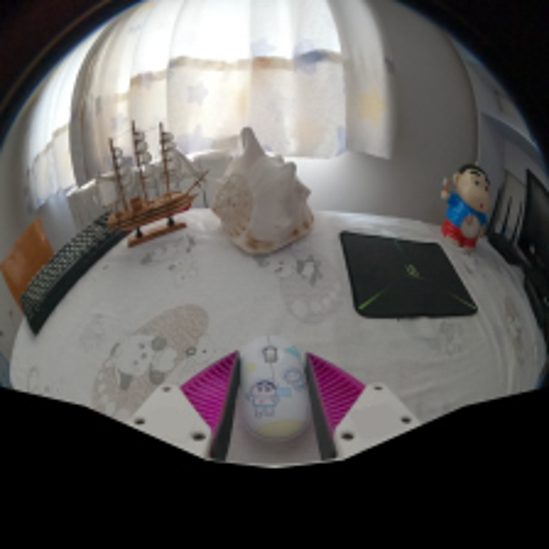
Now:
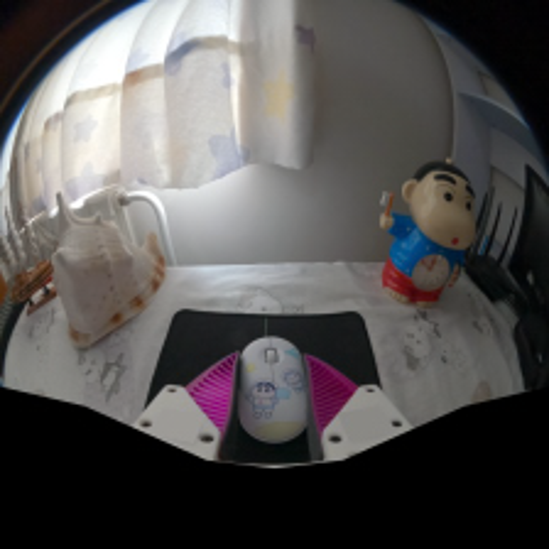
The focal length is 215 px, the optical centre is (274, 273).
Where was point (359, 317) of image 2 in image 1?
[438, 246]
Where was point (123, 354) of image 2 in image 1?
[312, 255]
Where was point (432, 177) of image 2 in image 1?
[468, 172]
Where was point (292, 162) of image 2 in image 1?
[384, 154]
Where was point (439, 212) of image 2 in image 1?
[473, 191]
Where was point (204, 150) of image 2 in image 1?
[334, 134]
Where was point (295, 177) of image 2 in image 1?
[378, 164]
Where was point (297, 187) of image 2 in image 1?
[379, 171]
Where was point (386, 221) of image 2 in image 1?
[445, 195]
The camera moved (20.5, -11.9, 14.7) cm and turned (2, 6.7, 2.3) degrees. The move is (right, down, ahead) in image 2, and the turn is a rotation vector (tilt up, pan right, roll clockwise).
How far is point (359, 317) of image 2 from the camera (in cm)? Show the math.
Same point in image 1: (438, 246)
Lens distortion: too large to triangulate
Estimated depth ≈ 26.9 cm
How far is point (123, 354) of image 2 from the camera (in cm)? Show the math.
Same point in image 1: (312, 255)
Lens distortion: too large to triangulate
Estimated depth ≈ 20.0 cm
